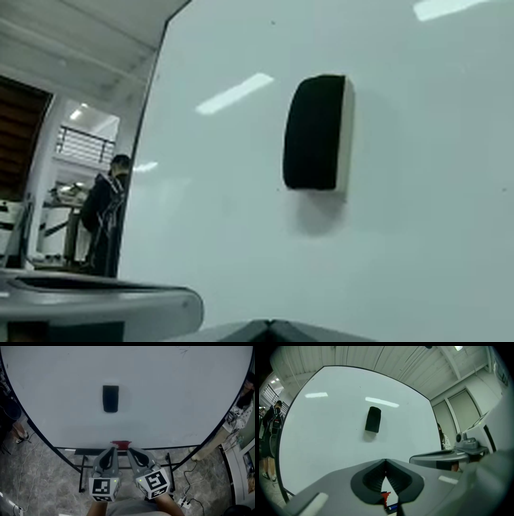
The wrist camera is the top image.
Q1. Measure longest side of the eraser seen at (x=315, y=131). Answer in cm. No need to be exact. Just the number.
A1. 10

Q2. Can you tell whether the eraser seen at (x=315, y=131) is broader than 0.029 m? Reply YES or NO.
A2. YES

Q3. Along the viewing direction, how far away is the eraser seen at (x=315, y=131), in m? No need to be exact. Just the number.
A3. 0.24

